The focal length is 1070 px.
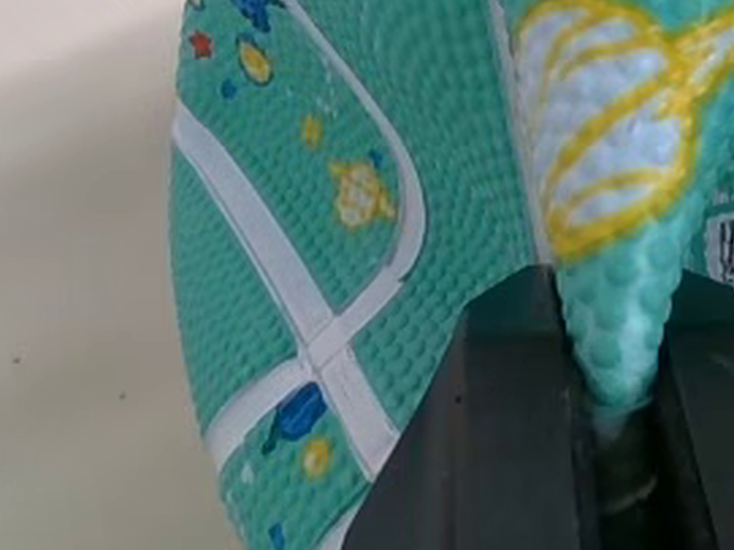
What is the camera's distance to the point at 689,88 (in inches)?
2.80

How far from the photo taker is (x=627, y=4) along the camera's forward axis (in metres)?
0.073

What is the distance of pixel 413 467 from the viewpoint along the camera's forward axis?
0.070 meters

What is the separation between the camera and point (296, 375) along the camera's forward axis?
13.7cm

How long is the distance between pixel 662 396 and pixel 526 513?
1.4 centimetres

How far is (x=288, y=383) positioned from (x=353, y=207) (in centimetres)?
2.5

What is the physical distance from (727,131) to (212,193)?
0.314 ft

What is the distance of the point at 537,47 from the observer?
0.077 metres

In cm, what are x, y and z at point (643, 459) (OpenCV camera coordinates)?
(1.8, 1.2, 7.0)

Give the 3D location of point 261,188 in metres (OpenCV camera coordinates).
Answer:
(-0.014, -0.012, 0.147)

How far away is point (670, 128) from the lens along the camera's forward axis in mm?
71

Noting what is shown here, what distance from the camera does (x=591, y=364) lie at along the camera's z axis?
71 millimetres

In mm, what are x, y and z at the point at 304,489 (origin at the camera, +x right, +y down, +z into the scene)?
(-7, 26, 132)

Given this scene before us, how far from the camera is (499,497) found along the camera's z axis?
64 mm

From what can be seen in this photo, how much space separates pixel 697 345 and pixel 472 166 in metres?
0.040

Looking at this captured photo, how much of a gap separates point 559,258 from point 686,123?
1.3 centimetres

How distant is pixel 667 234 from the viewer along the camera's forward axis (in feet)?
0.233

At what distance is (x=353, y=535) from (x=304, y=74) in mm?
78
